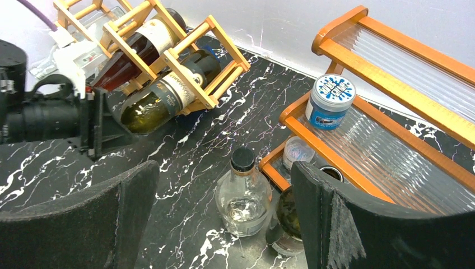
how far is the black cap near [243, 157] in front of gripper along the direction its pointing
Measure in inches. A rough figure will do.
3 in
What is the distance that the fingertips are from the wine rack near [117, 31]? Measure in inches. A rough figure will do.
17 in
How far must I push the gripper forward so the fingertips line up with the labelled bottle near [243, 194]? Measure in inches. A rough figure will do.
3 in
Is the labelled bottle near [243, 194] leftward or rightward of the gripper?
Right
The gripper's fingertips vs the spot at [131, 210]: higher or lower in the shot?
Higher
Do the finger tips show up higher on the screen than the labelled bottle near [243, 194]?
Yes
